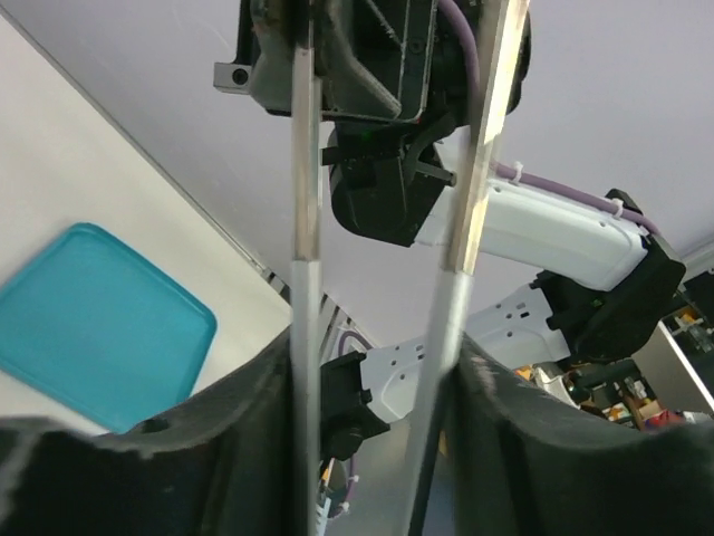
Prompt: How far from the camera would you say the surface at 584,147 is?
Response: 647mm.

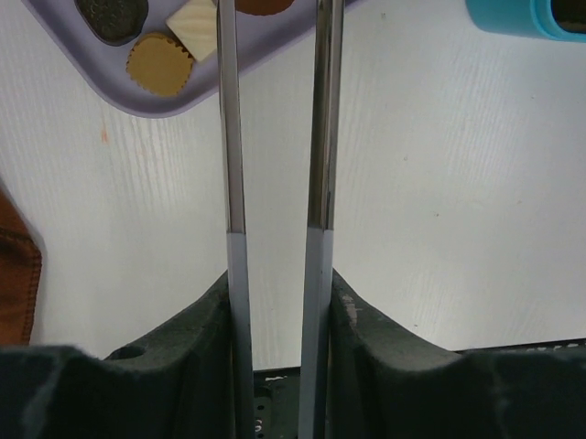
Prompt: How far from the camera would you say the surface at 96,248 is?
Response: 250mm.

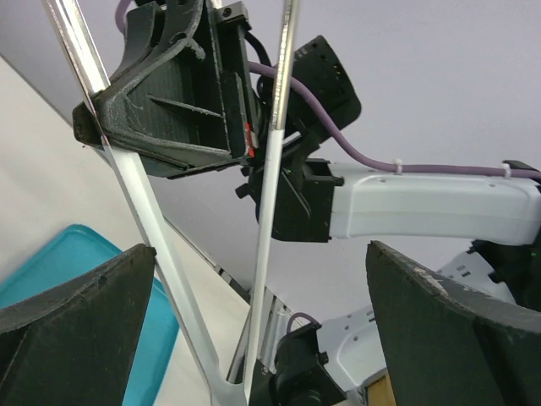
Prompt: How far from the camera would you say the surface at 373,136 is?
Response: 635mm.

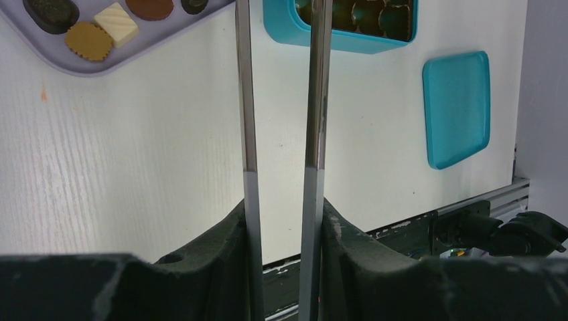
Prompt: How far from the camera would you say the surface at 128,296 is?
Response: 33mm.

